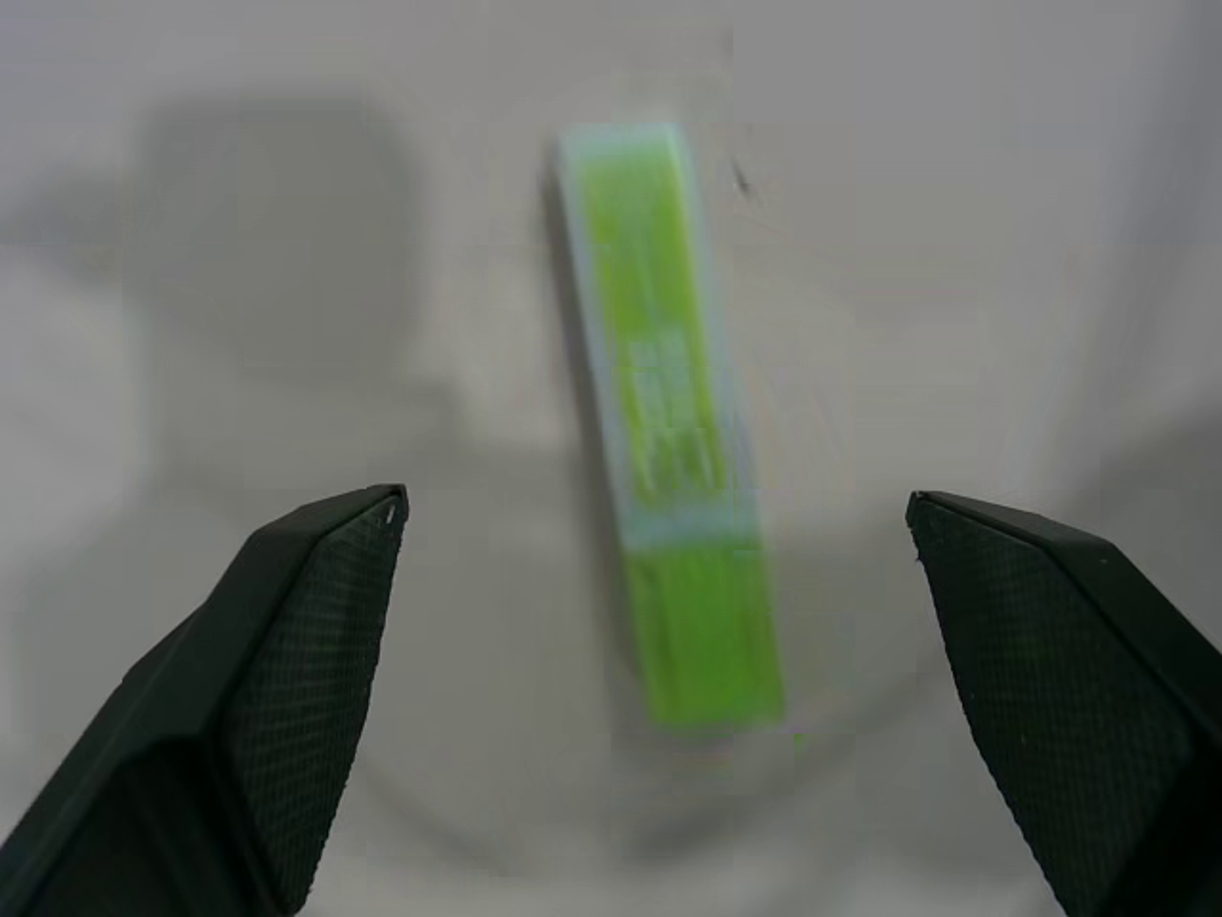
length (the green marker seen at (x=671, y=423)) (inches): 4.7
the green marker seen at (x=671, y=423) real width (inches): 1.1
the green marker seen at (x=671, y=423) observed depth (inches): 5.8
